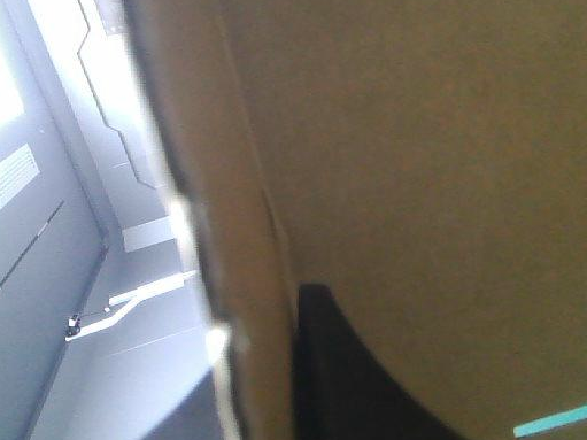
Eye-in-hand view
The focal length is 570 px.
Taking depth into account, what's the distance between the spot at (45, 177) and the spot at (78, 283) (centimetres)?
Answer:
Between the spot at (45, 177) and the spot at (78, 283), the distance is 81.7 cm.
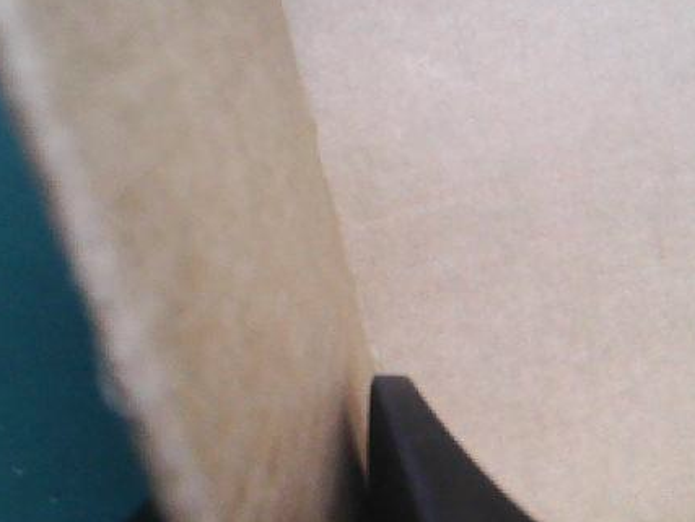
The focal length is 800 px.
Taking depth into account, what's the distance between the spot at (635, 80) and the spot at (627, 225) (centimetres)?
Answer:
Between the spot at (635, 80) and the spot at (627, 225), the distance is 3.1 cm.
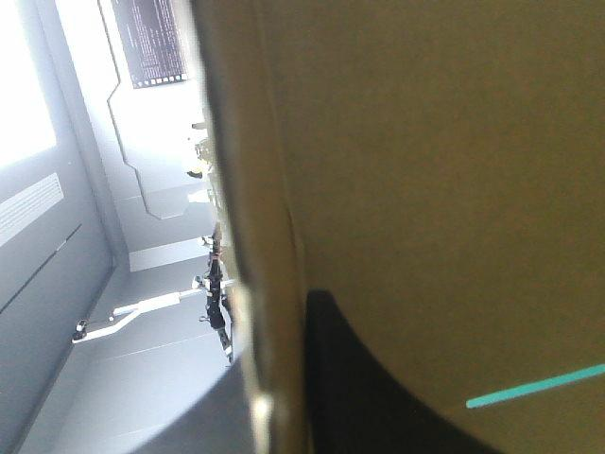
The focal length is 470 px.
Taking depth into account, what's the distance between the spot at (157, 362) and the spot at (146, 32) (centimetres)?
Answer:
Between the spot at (157, 362) and the spot at (146, 32), the distance is 256.0 cm.
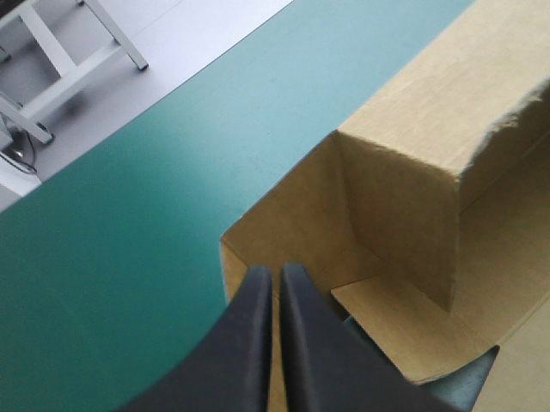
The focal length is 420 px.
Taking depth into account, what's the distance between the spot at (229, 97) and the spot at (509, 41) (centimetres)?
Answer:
Between the spot at (229, 97) and the spot at (509, 41), the distance is 38.6 cm.
